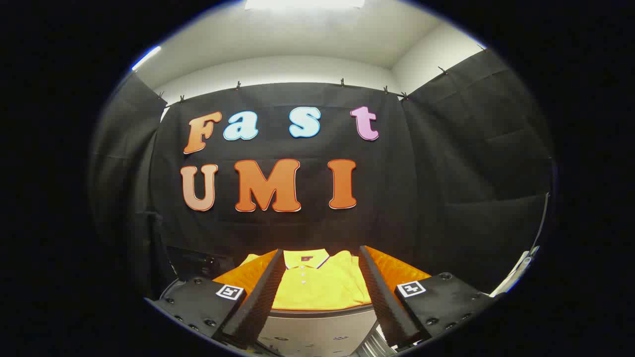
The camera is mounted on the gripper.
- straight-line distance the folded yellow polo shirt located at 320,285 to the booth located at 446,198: 966 mm.
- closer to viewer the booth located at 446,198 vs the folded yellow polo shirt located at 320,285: The folded yellow polo shirt.
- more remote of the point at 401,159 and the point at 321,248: The point at 401,159.
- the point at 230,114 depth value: 948 mm.
